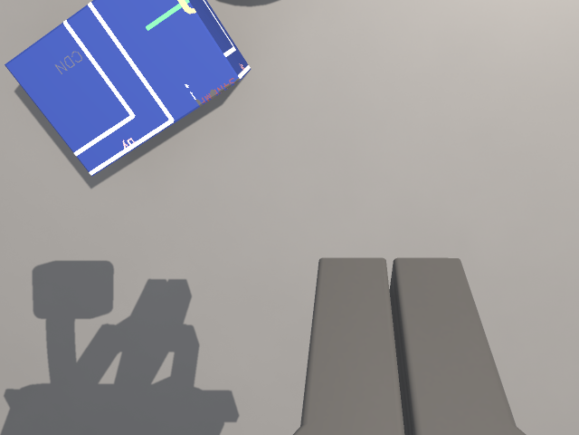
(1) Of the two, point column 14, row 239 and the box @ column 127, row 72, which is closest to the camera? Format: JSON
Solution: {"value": "box @ column 127, row 72"}
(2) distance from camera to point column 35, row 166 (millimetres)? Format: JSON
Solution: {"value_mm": 338}
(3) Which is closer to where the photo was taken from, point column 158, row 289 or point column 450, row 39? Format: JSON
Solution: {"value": "point column 450, row 39"}
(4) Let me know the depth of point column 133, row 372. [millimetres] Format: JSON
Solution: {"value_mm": 384}
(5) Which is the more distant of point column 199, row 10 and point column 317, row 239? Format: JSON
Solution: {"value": "point column 317, row 239"}
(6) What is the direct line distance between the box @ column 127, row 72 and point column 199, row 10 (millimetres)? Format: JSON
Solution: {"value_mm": 43}
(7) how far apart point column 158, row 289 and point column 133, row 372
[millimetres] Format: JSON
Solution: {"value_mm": 63}
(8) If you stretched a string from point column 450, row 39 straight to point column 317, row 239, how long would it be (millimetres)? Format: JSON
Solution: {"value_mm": 129}
